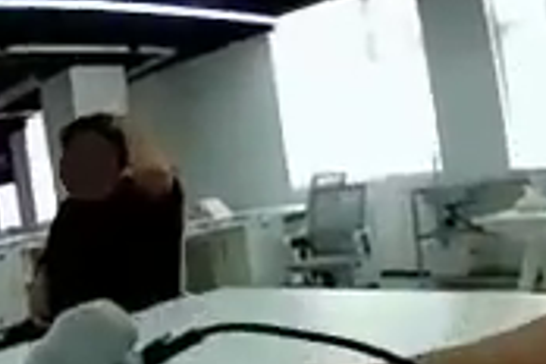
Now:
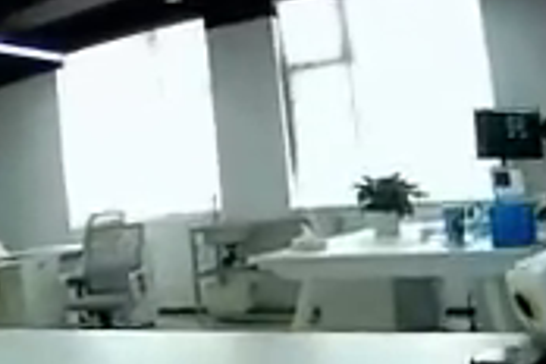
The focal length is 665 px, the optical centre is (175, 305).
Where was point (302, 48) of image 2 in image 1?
[511, 6]
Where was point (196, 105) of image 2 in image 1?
[410, 64]
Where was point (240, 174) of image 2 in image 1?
[458, 134]
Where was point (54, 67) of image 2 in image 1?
[265, 30]
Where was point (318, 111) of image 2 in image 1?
[531, 69]
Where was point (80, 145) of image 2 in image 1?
[295, 108]
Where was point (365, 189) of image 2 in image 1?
out of view
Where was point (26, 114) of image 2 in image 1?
[241, 77]
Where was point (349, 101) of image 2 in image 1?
out of view
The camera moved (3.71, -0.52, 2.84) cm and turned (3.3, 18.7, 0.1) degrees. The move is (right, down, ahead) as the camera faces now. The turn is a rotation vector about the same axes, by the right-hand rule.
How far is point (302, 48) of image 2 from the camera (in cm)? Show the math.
Match in image 1: (511, 6)
Lens distortion: too large to triangulate
Depth ≈ 477.4 cm
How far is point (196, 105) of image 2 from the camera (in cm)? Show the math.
Match in image 1: (410, 64)
Lens distortion: too large to triangulate
Depth ≈ 532.4 cm
